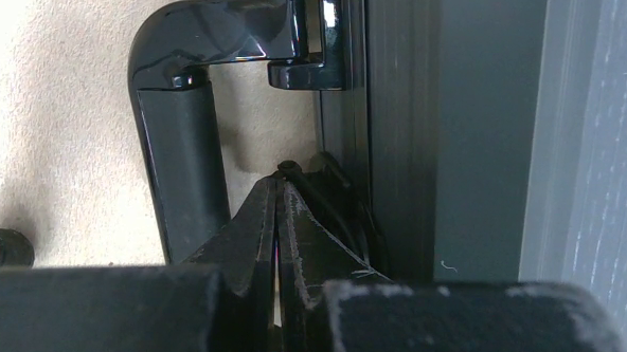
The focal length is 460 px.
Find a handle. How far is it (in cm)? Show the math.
Pixel: (180, 131)
Opposite edges: (149, 178), (223, 167)
Span in the image = √((223 - 149)² + (178 - 167)²) = 75 px
Actual span ≈ 2.4 cm
Distance = focal length × actual span / span in the image = 460 × 2.4 / 75 = 14.7 cm
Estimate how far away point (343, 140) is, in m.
0.131
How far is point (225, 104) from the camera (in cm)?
16.3
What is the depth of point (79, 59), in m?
0.148
